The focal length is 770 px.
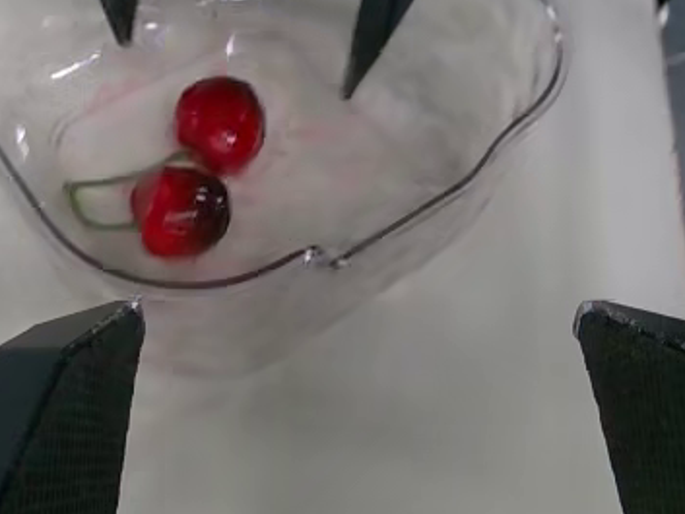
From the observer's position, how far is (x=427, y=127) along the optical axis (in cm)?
28.8

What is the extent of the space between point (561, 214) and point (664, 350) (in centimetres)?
19.9

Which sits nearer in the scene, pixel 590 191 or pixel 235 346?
pixel 235 346

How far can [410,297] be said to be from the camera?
0.821 ft

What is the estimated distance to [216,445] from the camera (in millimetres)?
217

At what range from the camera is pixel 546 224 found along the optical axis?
272 mm

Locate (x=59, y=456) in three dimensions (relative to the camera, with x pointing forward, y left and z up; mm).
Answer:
(68, 26, -18)

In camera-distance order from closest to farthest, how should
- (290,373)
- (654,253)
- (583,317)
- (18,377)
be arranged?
(18,377) → (583,317) → (290,373) → (654,253)

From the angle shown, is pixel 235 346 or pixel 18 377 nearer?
pixel 18 377

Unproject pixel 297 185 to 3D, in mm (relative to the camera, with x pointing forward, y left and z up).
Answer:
(269, 16, 25)

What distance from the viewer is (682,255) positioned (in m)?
0.275

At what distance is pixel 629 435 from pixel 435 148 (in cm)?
20.2

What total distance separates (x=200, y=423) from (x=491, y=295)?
103mm

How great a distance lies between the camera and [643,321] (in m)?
0.092

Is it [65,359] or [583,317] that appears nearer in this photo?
[65,359]

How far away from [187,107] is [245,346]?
8.5cm

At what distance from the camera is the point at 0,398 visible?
0.067 metres

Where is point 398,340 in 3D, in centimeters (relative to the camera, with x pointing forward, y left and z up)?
(24.2, -1.7, -2.6)

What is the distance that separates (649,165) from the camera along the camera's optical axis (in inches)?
11.53

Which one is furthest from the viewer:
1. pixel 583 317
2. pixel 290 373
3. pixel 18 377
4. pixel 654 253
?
pixel 654 253

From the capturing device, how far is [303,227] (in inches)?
10.26

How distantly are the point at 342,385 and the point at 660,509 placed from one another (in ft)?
0.500
